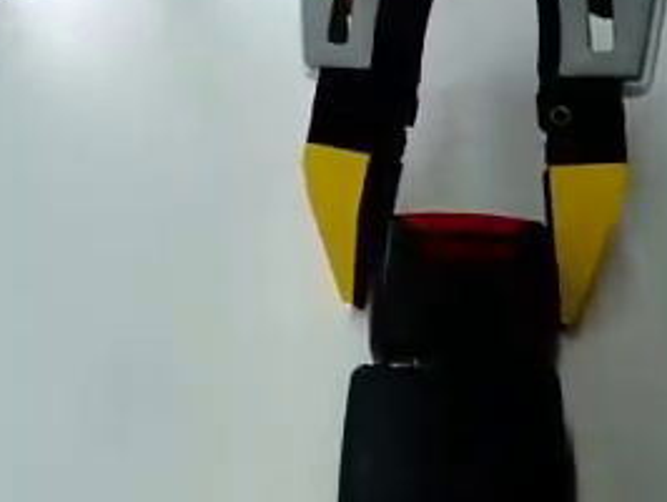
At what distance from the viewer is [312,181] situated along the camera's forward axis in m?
0.155

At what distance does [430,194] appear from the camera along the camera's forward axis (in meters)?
0.195

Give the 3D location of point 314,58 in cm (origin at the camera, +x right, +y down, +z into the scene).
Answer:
(-0.7, -5.6, 14.9)

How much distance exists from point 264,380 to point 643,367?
11.6 cm

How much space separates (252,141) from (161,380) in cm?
11.4

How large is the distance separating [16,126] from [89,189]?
127mm

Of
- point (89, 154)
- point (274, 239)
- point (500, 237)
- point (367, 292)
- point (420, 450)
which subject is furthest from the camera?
point (89, 154)

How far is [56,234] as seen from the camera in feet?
0.729

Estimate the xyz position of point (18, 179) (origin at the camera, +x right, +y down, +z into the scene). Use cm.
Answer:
(-18.0, -4.3, 26.1)

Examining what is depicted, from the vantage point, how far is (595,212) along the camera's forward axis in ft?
0.408

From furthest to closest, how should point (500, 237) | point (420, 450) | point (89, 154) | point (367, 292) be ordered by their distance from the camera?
point (89, 154) > point (367, 292) > point (500, 237) > point (420, 450)

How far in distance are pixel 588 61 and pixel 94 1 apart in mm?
470

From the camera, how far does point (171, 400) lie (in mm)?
160

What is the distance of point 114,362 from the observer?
0.569ft

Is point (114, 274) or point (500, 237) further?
point (114, 274)

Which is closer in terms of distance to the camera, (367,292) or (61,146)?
(367,292)

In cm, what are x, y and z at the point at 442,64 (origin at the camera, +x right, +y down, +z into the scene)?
(5.1, -9.4, 25.0)

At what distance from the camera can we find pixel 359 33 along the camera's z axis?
14.2 centimetres

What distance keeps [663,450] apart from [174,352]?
6.15 inches

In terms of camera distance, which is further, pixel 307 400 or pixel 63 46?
pixel 63 46

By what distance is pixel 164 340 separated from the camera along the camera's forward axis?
17.5cm

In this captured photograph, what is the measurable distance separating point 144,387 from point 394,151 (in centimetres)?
11.0

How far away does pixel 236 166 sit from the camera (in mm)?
224
